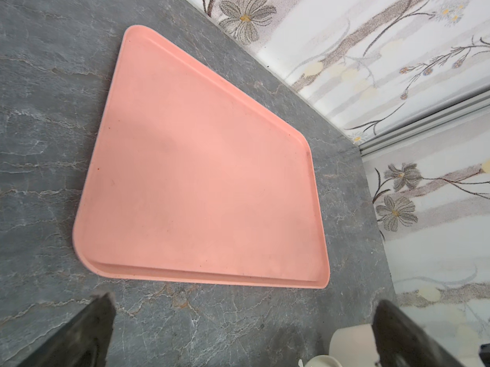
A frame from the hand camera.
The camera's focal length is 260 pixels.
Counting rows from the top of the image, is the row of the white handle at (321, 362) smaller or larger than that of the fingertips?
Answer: larger
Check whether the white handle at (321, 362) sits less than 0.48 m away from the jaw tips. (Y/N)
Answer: Y
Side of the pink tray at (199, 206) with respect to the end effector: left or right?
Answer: left
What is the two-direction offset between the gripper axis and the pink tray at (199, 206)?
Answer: left by 47 mm, then down by 89 mm
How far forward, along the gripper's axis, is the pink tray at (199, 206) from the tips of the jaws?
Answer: around 183 mm
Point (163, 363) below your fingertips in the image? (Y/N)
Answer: Y
